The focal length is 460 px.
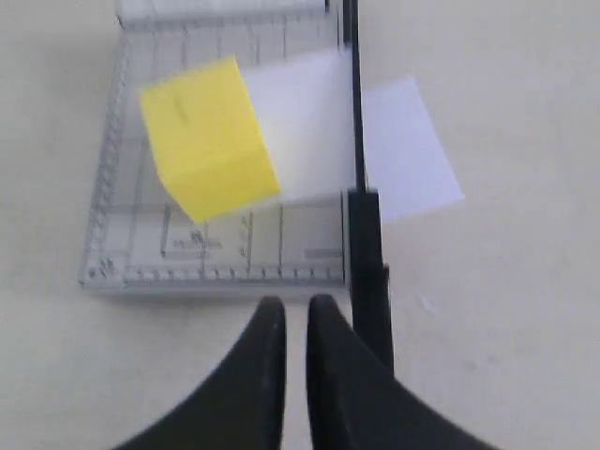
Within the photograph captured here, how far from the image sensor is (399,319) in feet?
1.020

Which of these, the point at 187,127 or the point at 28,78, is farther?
the point at 28,78

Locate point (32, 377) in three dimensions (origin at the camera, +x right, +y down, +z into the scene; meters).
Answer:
(-0.188, 0.122, 0.330)

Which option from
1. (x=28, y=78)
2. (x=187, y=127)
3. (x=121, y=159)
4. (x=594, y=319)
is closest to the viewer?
(x=187, y=127)

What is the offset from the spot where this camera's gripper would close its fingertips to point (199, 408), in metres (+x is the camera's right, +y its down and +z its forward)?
(-0.014, -0.002, -0.051)

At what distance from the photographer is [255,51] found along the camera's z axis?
1.186 ft

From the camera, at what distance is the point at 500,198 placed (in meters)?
0.333

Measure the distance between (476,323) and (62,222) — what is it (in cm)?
32.2

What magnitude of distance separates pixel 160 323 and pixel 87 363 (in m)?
0.056

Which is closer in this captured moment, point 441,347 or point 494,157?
point 441,347

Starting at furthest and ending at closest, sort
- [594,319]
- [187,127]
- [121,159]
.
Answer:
[121,159] > [594,319] > [187,127]

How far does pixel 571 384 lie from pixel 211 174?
249mm

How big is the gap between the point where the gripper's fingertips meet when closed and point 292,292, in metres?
0.175

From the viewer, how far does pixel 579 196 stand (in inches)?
12.83

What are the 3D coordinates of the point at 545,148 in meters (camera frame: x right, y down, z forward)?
(0.181, -0.041, 0.342)

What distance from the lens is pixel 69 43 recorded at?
17.58 inches

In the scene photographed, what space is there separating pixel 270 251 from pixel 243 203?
3.6cm

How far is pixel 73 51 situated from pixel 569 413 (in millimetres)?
490

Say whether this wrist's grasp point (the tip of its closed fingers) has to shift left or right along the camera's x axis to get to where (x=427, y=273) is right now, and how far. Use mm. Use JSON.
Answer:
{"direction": "right", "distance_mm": 90}

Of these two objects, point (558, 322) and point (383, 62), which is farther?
point (383, 62)

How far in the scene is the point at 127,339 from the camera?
33.1cm

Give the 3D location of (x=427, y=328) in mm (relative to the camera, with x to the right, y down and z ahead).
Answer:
(85, 82, 306)

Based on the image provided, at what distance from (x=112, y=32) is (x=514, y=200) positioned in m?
0.385

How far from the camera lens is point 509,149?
346 millimetres

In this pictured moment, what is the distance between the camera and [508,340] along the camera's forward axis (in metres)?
0.296

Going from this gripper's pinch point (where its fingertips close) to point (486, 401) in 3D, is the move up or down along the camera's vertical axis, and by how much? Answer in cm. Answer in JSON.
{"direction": "down", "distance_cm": 8.8}

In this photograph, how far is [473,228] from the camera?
1.074ft
